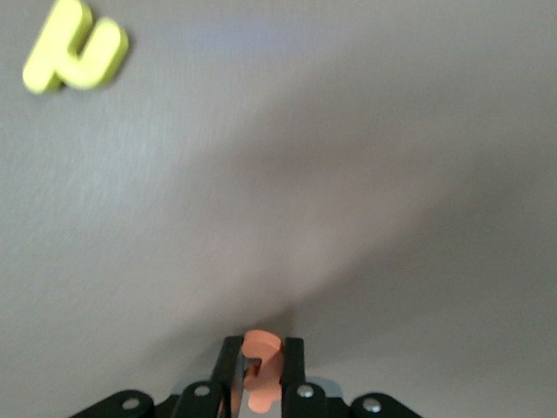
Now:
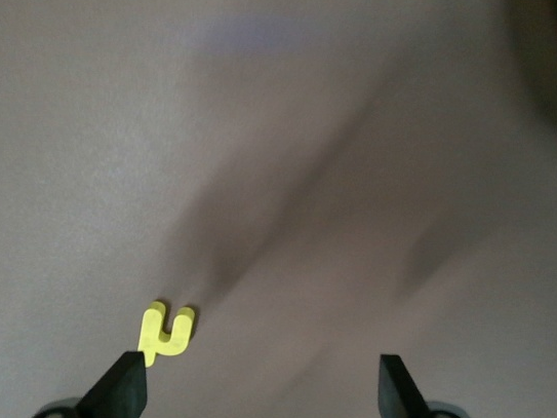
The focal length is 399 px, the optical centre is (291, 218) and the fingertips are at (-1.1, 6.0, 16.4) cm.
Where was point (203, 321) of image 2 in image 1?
[135, 61]
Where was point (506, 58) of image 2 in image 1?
out of view
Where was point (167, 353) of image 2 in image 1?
[70, 79]
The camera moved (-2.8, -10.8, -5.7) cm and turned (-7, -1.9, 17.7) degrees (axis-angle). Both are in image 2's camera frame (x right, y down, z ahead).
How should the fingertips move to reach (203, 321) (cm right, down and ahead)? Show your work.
Same point in image 1: (135, 61)
Lens distortion: small
With the camera's turn undone = (135, 61) rotated by (7, 1.9, -17.7) degrees = (94, 62)
Shift in y = 62 - 321 = -259 px
Pixels from centre = 62 - 218 = -156 px
Depth = (focal length * move down - pixels from centre * move ahead) / shift = (399 * (-10.8) - (-156) * (-5.7)) / (-259) = (-4309.2 - 889.2) / (-259) = -5198.4 / (-259) = 20.1 cm
Right of the camera = (x - centre x) * depth / focal length = (203 - 291) * 20.1 / 399 = -4.4 cm
Down from the camera = (y - centre y) * depth / focal length = (321 - 218) * 20.1 / 399 = 5.2 cm
Offset = (right, down, depth) - fingertips = (-4.4, 5.2, 20.1) - (-1.1, 6.0, 16.4) = (-3.3, -0.8, 3.7) cm
Between the fingers? no
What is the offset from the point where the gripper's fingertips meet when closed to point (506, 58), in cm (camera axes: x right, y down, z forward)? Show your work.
Same point in image 1: out of view, so can't triangulate
Depth: about 16.8 cm
Right of the camera: about 9.2 cm
Down from the camera: about -6.8 cm
Offset = (right, down, depth) - fingertips = (9.2, -6.8, 16.8) - (-1.1, 6.0, 16.4) = (10.3, -12.8, 0.4) cm
Between the fingers? no
